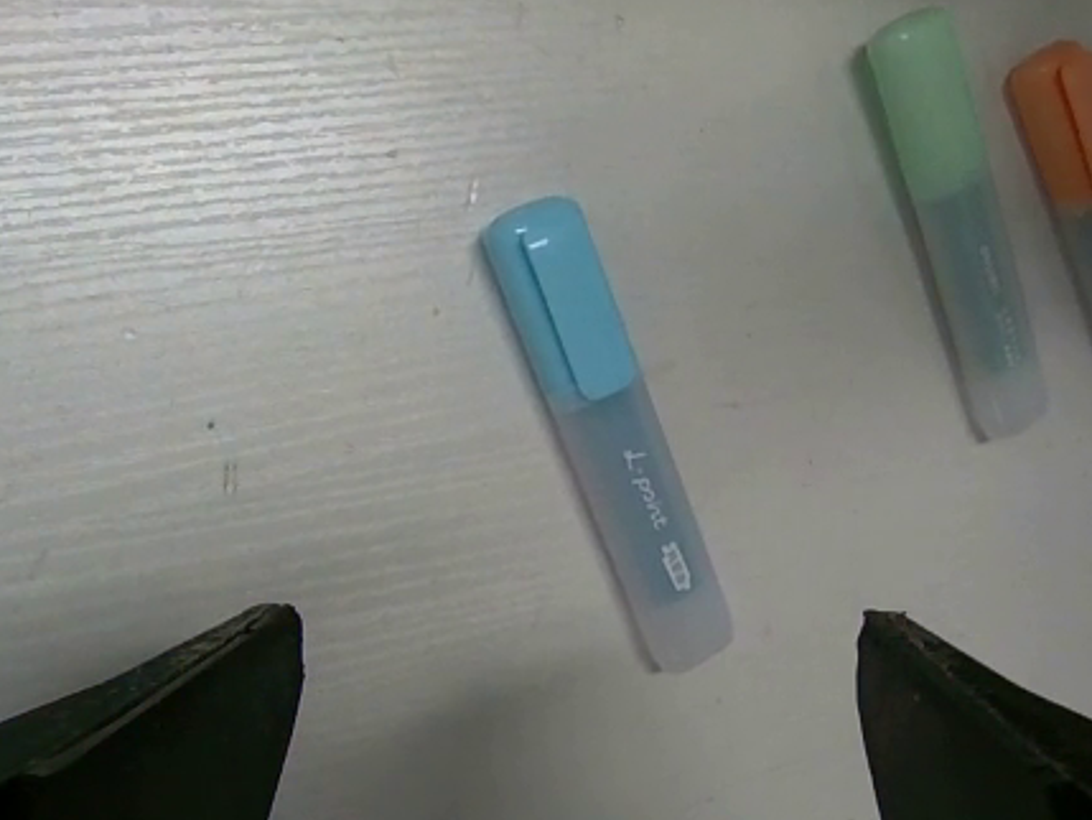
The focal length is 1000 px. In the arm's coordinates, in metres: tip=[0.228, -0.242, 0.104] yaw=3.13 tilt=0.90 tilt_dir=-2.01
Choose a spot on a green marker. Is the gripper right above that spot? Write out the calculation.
Green marker: pixel (915, 52)
Spot straight below the gripper: (407, 560)
Gap right in the image ≈ 0.126 m
Gap up in the image ≈ 0.124 m
Image right, in the arm's axes = (cos(yaw), sin(yaw)) = (cos(3.13), sin(3.13)) = (-1.000, 0.012)
Image up, in the arm's axes = (-sin(yaw), cos(yaw)) = (-0.012, -1.000)
Move = gap right × image right + gap up × image up = 0.126 × (-1.000, 0.012) + 0.124 × (-0.012, -1.000) = (-0.127, -0.122) m
Target = tip + move = (0.228, -0.242) + (-0.127, -0.122) = (0.101, -0.364) m
Length of the move = √((-0.127)² + (-0.122)²) = 0.176 m
Lined up (within 0.02 m)? 0.176 ≥ 0.02, so no
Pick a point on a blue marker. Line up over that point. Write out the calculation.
Blue marker: pixel (540, 248)
Spot straight below the gripper: (407, 560)
Gap right in the image ≈ 0.025 m
Gap up in the image ≈ 0.068 m
Image right, in the arm's axes = (cos(yaw), sin(yaw)) = (cos(3.13), sin(3.13)) = (-1.000, 0.012)
Image up, in the arm's axes = (-sin(yaw), cos(yaw)) = (-0.012, -1.000)
Move = gap right × image right + gap up × image up = 0.025 × (-1.000, 0.012) + 0.068 × (-0.012, -1.000) = (-0.026, -0.068) m
Target = tip + move = (0.228, -0.242) + (-0.026, -0.068) = (0.202, -0.310) m
Length of the move = √((-0.026)² + (-0.068)²) = 0.073 m
Already lined up (within 0.02 m)? 0.073 ≥ 0.02, so no
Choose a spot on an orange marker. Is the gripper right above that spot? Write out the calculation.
Orange marker: pixel (1055, 90)
Spot straight below the gripper: (407, 560)
Gap right in the image ≈ 0.179 m
Gap up in the image ≈ 0.123 m
Image right, in the arm's axes = (cos(yaw), sin(yaw)) = (cos(3.13), sin(3.13)) = (-1.000, 0.012)
Image up, in the arm's axes = (-sin(yaw), cos(yaw)) = (-0.012, -1.000)
Move = gap right × image right + gap up × image up = 0.179 × (-1.000, 0.012) + 0.123 × (-0.012, -1.000) = (-0.180, -0.121) m
Target = tip + move = (0.228, -0.242) + (-0.180, -0.121) = (0.048, -0.363) m
Length of the move = √((-0.180)² + (-0.121)²) = 0.217 m
Lined up (within 0.02 m)? 0.217 ≥ 0.02, so no
